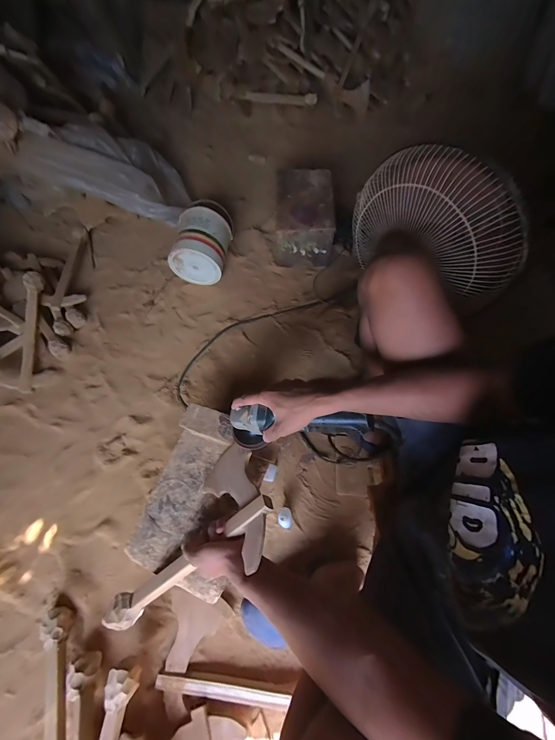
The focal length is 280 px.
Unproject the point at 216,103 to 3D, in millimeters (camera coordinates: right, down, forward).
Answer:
(-273, -1196, 1258)

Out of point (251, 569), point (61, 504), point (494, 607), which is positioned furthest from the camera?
point (61, 504)

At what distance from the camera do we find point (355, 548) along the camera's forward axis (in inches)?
26.12

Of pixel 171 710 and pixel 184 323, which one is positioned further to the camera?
pixel 184 323

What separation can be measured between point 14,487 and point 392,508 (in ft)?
3.055

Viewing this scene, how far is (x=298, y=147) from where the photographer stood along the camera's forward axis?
1332 millimetres

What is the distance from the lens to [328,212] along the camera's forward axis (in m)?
0.937

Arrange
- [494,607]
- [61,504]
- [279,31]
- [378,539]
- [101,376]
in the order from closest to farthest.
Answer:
[494,607] → [378,539] → [61,504] → [101,376] → [279,31]

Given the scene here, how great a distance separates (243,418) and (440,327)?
344 mm

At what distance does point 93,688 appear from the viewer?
544 mm

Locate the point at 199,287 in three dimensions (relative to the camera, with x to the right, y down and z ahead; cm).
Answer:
(-28.0, -29.4, 100.5)

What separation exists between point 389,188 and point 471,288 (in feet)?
0.771

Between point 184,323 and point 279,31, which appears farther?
point 279,31

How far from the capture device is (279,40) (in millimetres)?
1100

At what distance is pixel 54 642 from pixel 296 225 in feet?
3.882

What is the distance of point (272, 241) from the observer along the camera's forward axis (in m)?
1.097

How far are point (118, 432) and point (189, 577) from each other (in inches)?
17.76

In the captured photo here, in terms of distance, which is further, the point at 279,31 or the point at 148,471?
the point at 279,31

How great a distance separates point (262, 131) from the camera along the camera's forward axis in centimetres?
123.3

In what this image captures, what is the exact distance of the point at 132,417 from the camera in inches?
32.16

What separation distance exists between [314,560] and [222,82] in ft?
6.078

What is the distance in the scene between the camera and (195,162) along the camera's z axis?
121.2 cm

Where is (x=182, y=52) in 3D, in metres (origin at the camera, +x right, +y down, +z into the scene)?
(-0.399, -1.339, 1.185)
